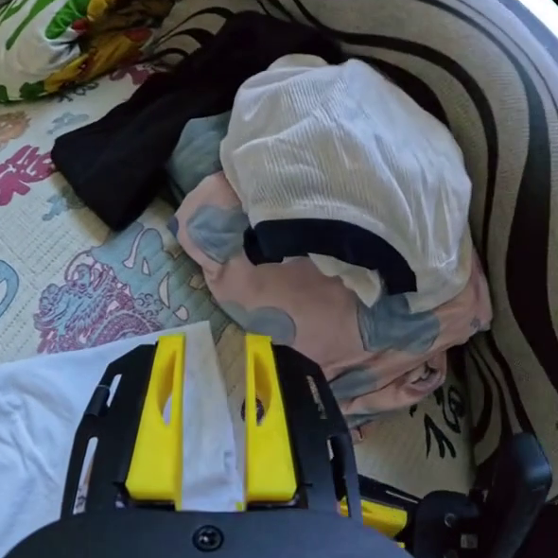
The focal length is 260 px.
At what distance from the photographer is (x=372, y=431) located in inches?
9.15

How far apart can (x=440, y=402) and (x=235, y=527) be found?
334mm

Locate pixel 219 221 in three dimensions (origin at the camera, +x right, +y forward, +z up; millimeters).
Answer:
(-47, 215, 48)

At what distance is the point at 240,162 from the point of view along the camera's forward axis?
0.160 meters

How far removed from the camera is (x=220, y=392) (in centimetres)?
20.4

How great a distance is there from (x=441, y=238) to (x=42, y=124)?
0.561 meters

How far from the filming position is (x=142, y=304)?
21.5 cm

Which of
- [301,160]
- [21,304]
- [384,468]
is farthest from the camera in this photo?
[384,468]

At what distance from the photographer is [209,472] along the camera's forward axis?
169mm

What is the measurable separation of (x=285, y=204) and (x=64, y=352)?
21.1cm

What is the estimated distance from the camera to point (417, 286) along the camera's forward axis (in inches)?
6.35

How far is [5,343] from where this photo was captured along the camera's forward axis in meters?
0.148

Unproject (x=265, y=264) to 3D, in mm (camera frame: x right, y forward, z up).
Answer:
(-10, 205, 11)

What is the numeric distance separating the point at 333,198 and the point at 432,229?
6.2 cm

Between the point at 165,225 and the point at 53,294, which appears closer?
the point at 53,294

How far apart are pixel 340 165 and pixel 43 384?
0.271m

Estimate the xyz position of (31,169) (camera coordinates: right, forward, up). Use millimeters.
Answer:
(-321, 246, 174)

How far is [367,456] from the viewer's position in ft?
0.722

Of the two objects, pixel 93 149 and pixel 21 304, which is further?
pixel 93 149

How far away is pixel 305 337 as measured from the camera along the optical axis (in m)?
0.204

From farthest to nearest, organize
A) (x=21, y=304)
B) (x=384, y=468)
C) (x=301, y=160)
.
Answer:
(x=384, y=468), (x=21, y=304), (x=301, y=160)

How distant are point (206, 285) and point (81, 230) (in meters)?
0.150
